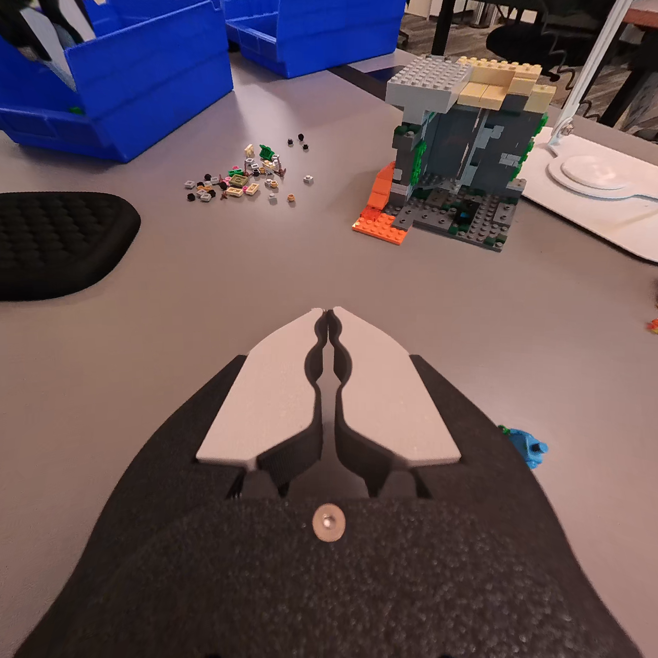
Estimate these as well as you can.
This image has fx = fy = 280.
### What's the distance to the spot at pixel [525, 441] from the camera position? Roughly is fine.
14 cm from the camera.

### Which is nearer in depth, the spot at pixel [131, 346] or the spot at pixel [582, 33]?
The spot at pixel [131, 346] sits closer.

### So which is further, the spot at pixel [402, 46] or the spot at pixel [239, 316]?
The spot at pixel [402, 46] is deeper.

### Tell which is farther away: the spot at pixel [469, 171] or the spot at pixel [638, 534].
The spot at pixel [469, 171] is farther.

### Compute the norm of the vector from the spot at pixel [525, 441] to the spot at pixel [402, 46]. Roughly is fine.
Estimated: 447 cm.

